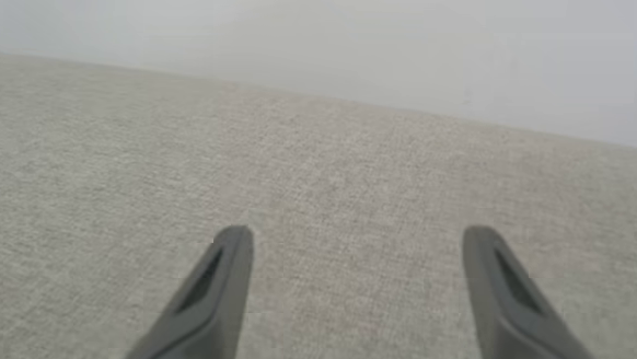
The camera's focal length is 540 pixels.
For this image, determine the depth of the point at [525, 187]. 8.5 in
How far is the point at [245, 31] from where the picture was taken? 21.6 in
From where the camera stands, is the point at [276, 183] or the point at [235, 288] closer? the point at [235, 288]
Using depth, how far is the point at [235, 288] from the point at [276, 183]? 4.7 in
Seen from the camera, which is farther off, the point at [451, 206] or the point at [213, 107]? the point at [213, 107]
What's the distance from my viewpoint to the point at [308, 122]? 11.0 in
